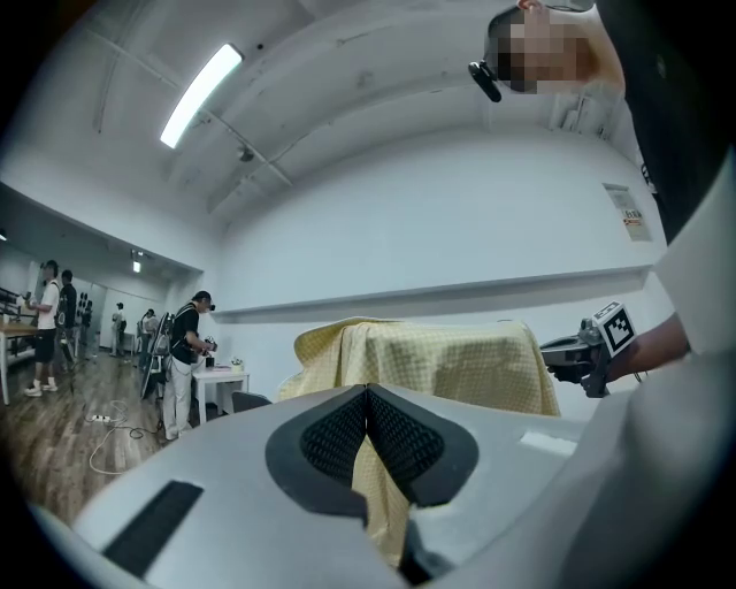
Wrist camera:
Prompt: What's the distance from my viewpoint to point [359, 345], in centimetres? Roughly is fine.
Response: 18 centimetres.

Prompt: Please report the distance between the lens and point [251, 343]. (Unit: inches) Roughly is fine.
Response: 71 inches.

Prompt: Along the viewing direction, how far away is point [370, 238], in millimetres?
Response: 1271 millimetres.

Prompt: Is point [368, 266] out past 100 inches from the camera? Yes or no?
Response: No.

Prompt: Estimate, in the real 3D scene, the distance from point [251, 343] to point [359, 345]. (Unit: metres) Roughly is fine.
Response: 2.19 metres.

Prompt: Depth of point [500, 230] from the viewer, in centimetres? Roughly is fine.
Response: 90 centimetres.

